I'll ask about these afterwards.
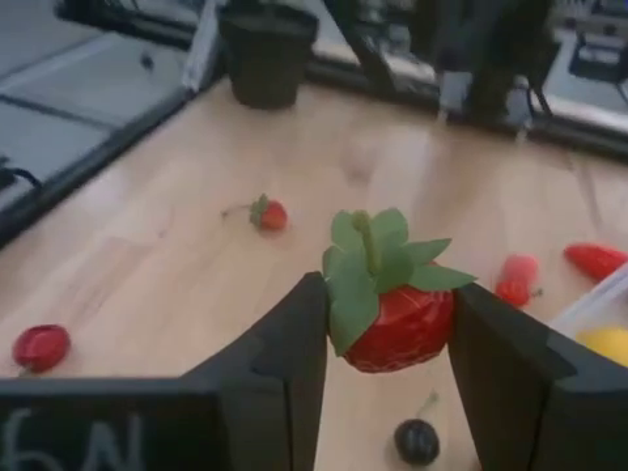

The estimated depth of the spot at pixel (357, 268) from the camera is 0.093 m.
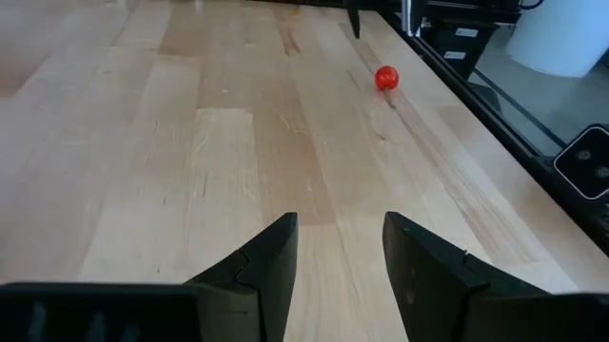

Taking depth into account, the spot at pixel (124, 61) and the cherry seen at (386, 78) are 0.268 m apart.
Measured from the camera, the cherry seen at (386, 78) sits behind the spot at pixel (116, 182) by 0.132 m.
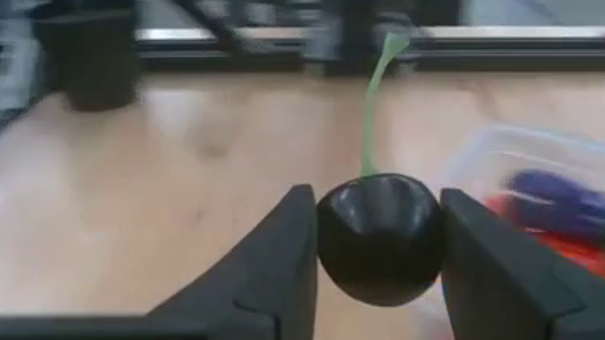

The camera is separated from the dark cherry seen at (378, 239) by 0.095 m.
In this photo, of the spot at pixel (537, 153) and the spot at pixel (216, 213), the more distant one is the spot at pixel (216, 213).
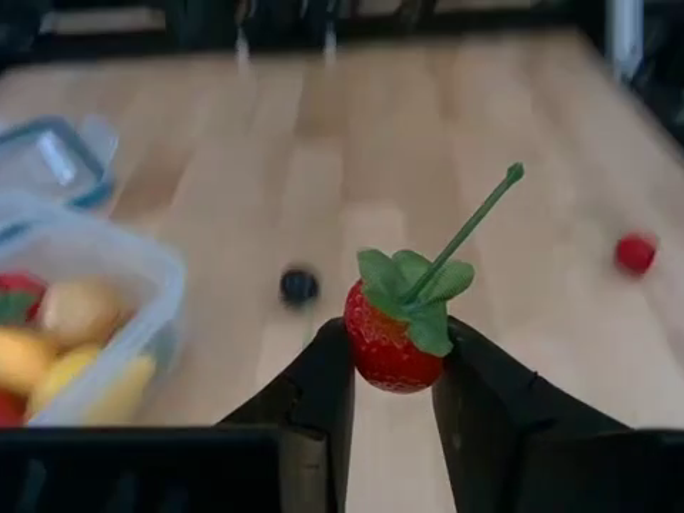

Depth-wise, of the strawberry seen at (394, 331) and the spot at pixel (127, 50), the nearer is the strawberry seen at (394, 331).
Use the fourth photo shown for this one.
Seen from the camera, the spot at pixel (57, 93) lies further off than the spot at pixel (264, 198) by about 0.160 m.
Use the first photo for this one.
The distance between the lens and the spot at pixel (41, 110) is 1.999 m.
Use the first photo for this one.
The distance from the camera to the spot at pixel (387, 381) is 0.269 m.
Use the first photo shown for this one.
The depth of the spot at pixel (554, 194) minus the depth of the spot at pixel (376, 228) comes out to 0.360 m.
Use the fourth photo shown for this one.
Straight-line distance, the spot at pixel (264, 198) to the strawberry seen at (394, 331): 0.296 m.
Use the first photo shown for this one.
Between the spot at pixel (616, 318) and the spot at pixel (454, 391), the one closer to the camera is the spot at pixel (454, 391).
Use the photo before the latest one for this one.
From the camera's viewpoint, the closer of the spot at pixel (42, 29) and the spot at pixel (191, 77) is the spot at pixel (42, 29).
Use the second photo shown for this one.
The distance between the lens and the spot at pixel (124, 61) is 0.303 m.
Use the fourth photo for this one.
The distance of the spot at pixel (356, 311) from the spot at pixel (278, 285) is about 0.216 m.
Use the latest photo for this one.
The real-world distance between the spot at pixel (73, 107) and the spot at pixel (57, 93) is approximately 0.050 m.
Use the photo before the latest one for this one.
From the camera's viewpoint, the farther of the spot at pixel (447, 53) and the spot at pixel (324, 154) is the spot at pixel (447, 53).
